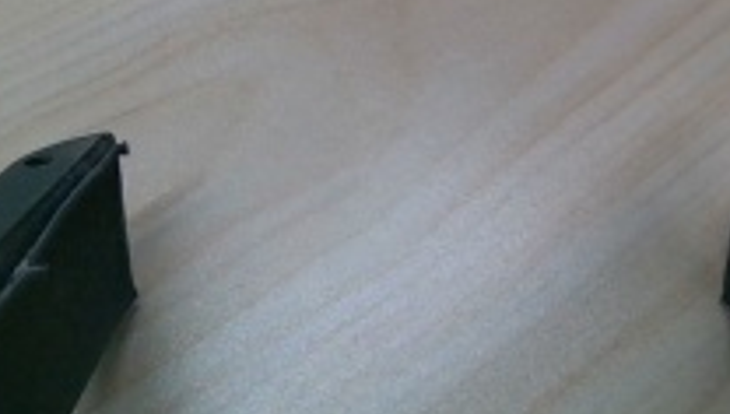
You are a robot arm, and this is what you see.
the point at (145, 264) camera depth	10.5 cm.
the point at (408, 370) camera range	10.0 cm.
the point at (275, 19) observed depth	12.1 cm.
the point at (408, 370) ↔ the point at (226, 12) distance	6.3 cm.
